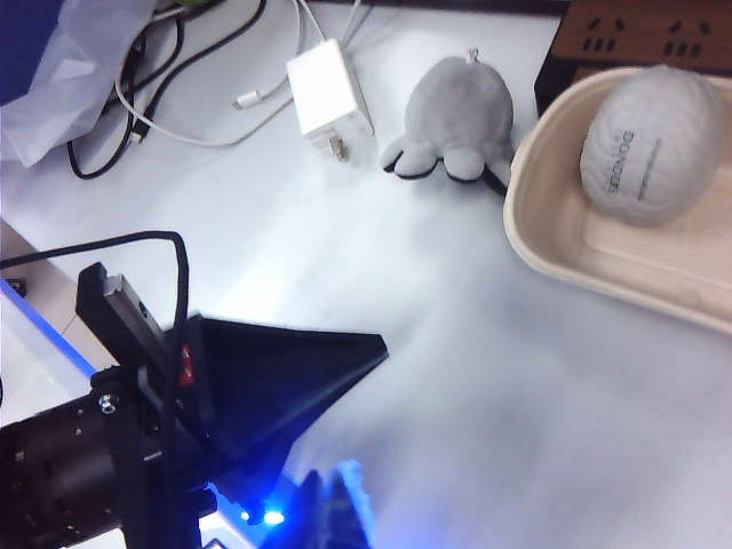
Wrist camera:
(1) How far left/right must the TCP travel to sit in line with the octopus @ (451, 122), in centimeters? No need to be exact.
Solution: 5 centimeters right
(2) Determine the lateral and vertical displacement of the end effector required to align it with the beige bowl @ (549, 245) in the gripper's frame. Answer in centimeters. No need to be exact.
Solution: 10 centimeters right and 5 centimeters down
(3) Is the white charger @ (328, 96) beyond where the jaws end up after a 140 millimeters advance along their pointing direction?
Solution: yes
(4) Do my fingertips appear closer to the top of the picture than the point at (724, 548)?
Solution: yes
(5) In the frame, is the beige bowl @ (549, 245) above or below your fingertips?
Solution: above
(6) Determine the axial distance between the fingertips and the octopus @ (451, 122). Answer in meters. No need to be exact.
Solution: about 0.21 meters
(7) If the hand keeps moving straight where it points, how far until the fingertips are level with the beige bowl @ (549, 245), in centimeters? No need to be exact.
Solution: about 19 centimeters
